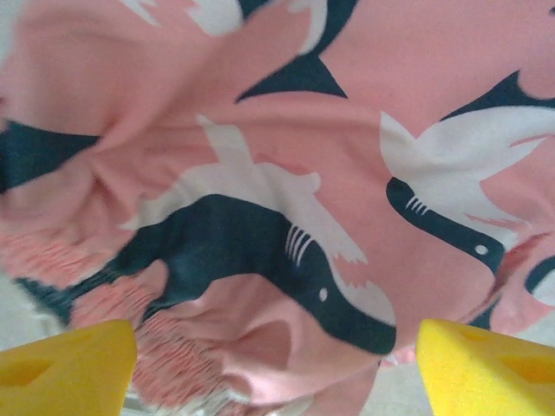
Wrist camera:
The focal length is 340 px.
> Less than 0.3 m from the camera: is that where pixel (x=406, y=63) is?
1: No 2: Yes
2
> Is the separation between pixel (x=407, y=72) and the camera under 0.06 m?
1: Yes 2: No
2
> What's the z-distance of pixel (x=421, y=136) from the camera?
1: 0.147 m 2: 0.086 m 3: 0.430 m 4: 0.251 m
1
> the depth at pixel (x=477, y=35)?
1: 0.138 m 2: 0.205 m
1
